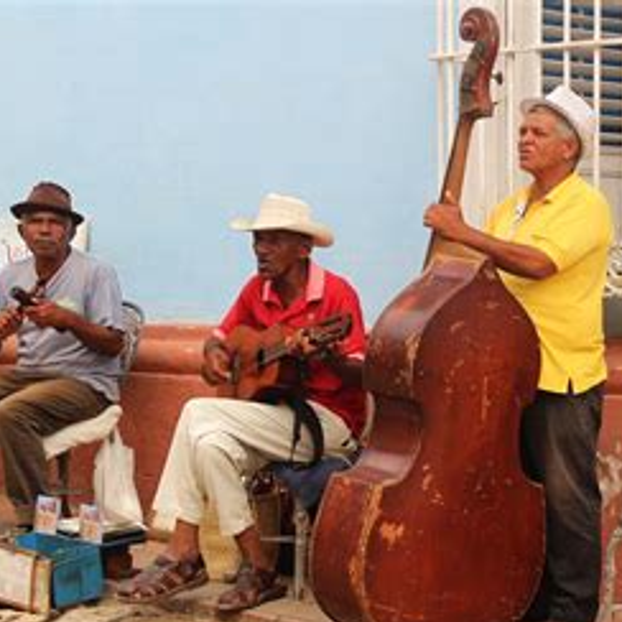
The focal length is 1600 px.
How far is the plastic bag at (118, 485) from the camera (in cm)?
567.6
